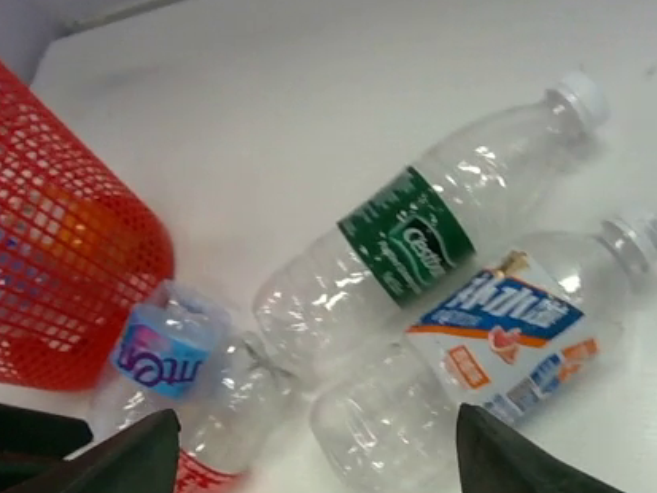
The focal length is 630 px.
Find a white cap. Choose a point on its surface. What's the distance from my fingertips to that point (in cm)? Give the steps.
Where the fingertips would meet: pixel (316, 424), depth ≈ 14.9 cm
White cap: pixel (578, 88), depth ≈ 34.0 cm
Ahead = object depth - fingertip depth = 34.0 - 14.9 = 19.1 cm
Right of the fingertips ≈ 13.6 cm
Down from the fingertips ≈ -15.8 cm
Total distance = sqrt(ahead^2 + right^2 + down^2) = sqrt(19.1^2 + 13.6^2 + (-15.8)^2) = 28.3 cm
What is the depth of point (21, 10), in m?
0.757
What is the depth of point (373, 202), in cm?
35.3
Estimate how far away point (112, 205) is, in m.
0.452
